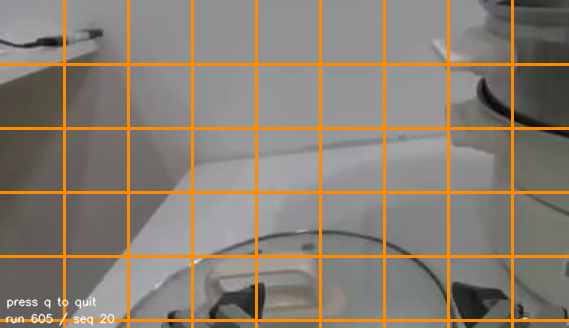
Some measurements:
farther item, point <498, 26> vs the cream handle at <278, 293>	The cream handle at <278, 293>.
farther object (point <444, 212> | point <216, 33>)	Point <216, 33>.
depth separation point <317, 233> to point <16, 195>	33 centimetres.
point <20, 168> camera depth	79 centimetres.
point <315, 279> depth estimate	34 centimetres.
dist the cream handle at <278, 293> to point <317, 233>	14 centimetres.
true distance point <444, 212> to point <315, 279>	21 centimetres.
